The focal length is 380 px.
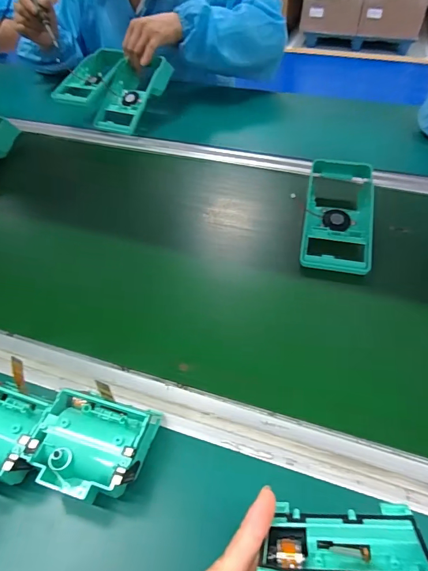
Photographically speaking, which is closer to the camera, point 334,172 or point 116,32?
point 334,172

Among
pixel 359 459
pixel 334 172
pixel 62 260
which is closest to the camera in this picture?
pixel 359 459

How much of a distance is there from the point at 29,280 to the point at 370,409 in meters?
0.793

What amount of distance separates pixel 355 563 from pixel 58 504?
209mm

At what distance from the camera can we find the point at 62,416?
0.930 ft

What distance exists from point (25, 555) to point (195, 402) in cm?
15.8

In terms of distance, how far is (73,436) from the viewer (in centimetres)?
27.3

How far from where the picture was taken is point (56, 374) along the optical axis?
35.5 centimetres

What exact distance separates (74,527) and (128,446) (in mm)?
74

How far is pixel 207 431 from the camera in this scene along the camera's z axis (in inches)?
12.31

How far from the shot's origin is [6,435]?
0.890 ft

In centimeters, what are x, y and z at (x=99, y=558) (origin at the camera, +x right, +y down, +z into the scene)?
(-7.9, 19.0, 26.6)

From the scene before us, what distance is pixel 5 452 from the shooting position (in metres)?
0.266

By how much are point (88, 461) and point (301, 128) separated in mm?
791

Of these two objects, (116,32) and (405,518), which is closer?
(405,518)

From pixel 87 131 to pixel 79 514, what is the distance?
628 millimetres

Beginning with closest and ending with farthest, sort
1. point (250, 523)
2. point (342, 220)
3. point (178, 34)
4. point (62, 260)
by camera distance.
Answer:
point (250, 523) < point (342, 220) < point (178, 34) < point (62, 260)

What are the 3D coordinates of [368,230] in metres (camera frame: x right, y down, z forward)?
(0.186, -0.066, 0.461)

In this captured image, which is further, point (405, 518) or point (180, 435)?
point (180, 435)

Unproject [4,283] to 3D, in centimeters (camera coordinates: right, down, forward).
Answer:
(-43.1, -0.4, 78.8)

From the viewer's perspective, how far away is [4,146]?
2.098 feet

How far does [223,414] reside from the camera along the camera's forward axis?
0.323 m

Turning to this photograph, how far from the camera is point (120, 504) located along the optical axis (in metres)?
0.279
